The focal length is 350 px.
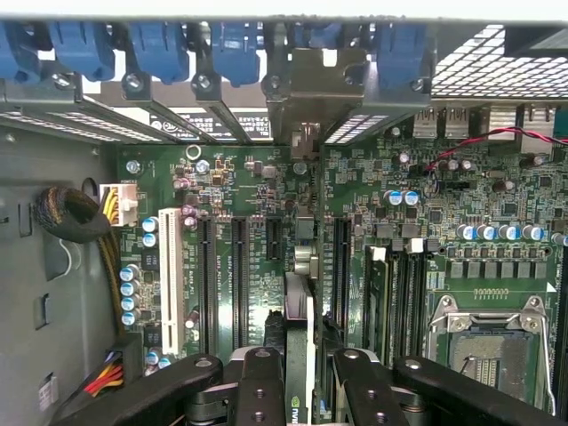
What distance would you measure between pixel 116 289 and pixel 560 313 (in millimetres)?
278

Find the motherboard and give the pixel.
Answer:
(498, 222)

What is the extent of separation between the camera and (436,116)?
190mm

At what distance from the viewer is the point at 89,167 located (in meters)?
0.193

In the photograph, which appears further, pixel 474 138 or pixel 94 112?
pixel 474 138

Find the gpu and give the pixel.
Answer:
[300, 307]

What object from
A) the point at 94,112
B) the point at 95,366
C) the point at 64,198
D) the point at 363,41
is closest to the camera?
the point at 363,41

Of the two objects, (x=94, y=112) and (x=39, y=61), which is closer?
(x=39, y=61)

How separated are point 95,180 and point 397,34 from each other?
17.9cm

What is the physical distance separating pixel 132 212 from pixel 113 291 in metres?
0.051

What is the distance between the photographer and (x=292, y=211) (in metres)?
0.212

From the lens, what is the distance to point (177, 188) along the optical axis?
205 millimetres

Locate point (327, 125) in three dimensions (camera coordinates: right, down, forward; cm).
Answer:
(1.8, -3.6, 14.4)

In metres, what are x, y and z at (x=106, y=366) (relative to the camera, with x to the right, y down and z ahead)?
(-0.097, 0.084, 0.189)

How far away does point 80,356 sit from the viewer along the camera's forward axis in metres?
0.185

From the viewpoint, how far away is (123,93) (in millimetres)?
102

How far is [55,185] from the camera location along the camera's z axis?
165mm

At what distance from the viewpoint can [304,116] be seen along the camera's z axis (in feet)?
0.426

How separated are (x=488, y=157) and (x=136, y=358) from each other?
24.4 centimetres
